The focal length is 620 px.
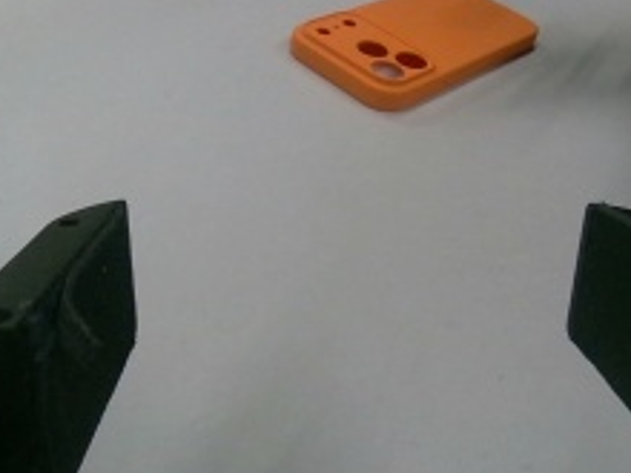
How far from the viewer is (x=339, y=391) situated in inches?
7.45

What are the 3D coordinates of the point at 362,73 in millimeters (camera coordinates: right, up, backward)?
(23, 80, -304)

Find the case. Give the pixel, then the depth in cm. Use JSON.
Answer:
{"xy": [417, 41], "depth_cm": 33.6}

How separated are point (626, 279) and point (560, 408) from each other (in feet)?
0.398

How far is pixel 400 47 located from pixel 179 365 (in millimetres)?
216

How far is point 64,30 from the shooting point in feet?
1.005

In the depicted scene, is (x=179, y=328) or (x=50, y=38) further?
(x=50, y=38)

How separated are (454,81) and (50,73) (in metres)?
0.200

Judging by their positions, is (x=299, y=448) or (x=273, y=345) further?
(x=273, y=345)

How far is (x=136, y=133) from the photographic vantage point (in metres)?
0.258

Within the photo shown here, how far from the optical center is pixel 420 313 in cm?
21.6

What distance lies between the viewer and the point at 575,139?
0.315 m

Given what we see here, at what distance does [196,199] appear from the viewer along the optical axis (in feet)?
0.778

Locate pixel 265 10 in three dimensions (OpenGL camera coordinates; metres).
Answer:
(-0.029, 0.131, -0.357)

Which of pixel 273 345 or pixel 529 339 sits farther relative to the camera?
pixel 529 339

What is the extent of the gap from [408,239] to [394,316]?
0.129 feet

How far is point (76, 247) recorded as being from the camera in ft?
0.264

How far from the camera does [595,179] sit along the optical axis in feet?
0.960
